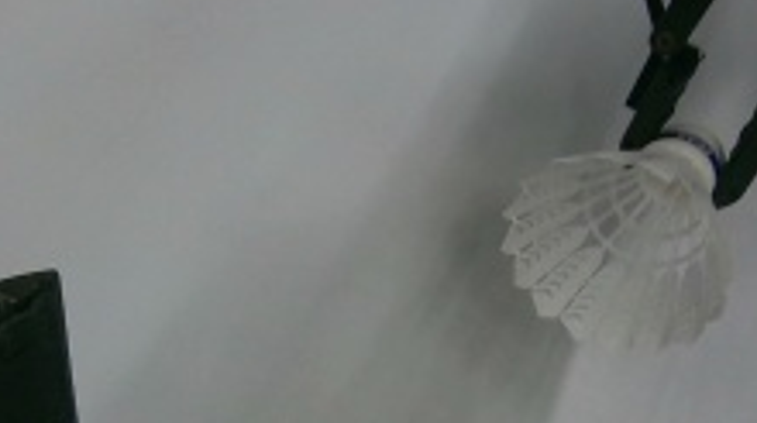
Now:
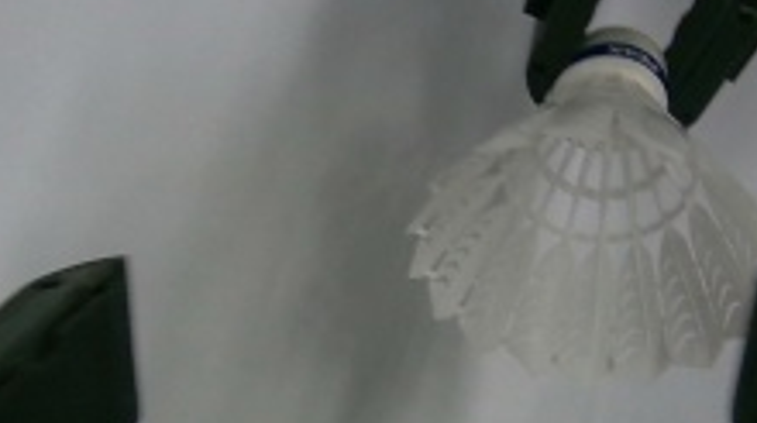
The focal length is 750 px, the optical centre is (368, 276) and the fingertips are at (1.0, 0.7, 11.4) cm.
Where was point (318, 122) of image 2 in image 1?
[459, 185]
